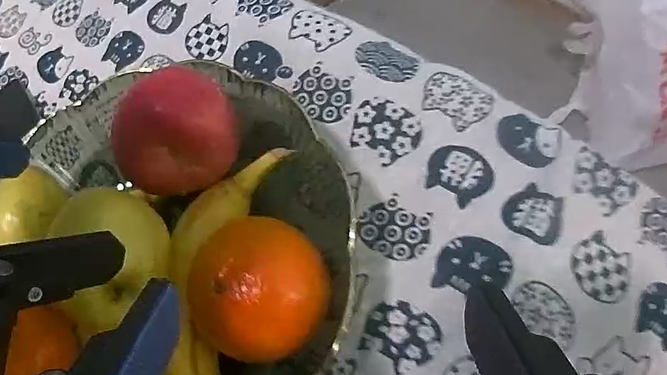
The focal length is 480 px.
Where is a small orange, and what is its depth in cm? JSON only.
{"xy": [256, 287], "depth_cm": 19.0}
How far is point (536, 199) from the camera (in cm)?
23.2
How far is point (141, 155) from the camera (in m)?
0.234
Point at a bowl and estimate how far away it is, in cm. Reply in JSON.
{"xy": [308, 192], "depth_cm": 23.7}
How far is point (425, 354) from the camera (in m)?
0.207
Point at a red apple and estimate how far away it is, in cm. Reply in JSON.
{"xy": [175, 123], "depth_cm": 23.0}
